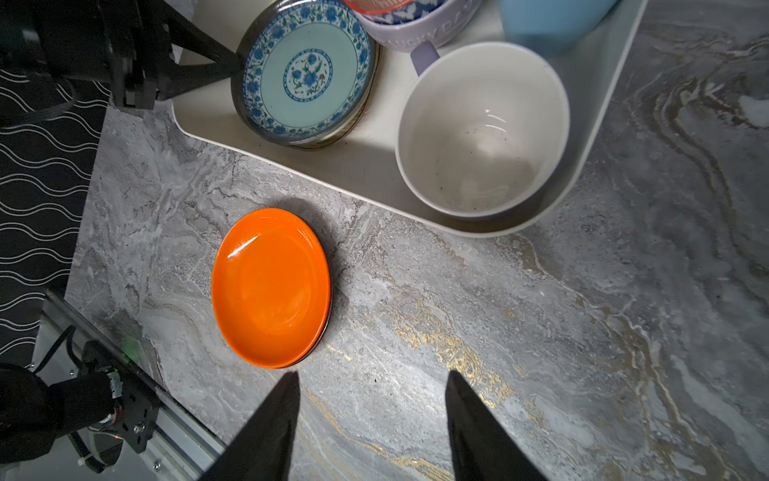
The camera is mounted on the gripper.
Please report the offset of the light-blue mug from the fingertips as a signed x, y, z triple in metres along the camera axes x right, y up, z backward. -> [0.113, 0.175, -0.078]
